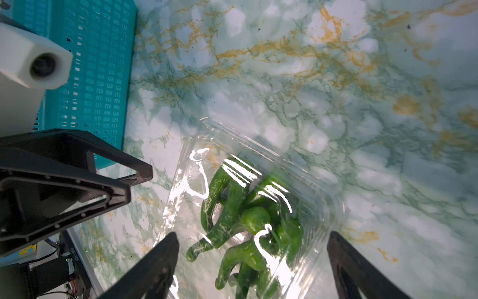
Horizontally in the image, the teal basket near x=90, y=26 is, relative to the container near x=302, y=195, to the left.
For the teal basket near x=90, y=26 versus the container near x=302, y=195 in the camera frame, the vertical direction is up.
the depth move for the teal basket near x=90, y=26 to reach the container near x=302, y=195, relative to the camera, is closer
